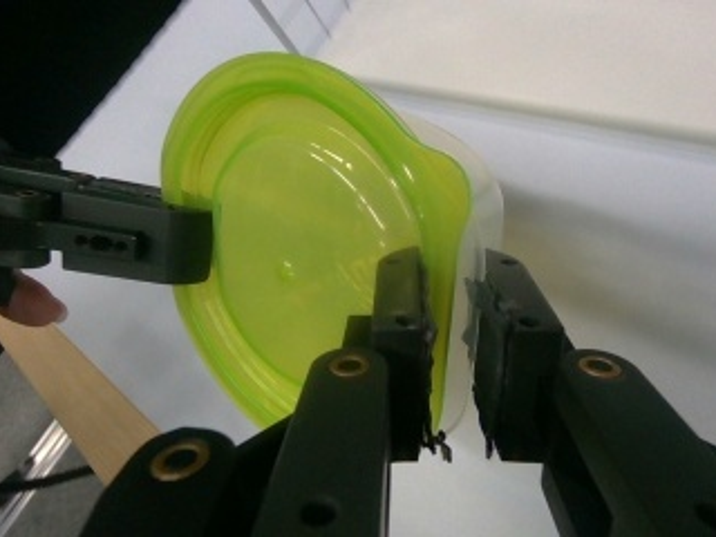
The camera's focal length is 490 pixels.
(1) Checking: how far is point (455, 48) from my camera right now?
Solution: Approximately 26.1 cm.
(2) Please report the distance between the lens and point (233, 350).
Solution: About 16.7 cm.
(3) Of point (72, 325) and point (240, 374), which lies nearer to the camera?
Solution: Point (240, 374), by the look of it.
(4) Nearer to camera: point (439, 513), or the lid at (294, 256)?
Solution: The lid at (294, 256), I think.
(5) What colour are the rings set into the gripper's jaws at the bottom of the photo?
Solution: The rings are a brassy gold colour.
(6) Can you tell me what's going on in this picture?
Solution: Two dark robotic grippers are at a clear plastic container with a translucent lime-green lid, above a white surface, with a fingertip showing at the left edge.
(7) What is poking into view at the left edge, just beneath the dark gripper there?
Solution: A person's fingertip
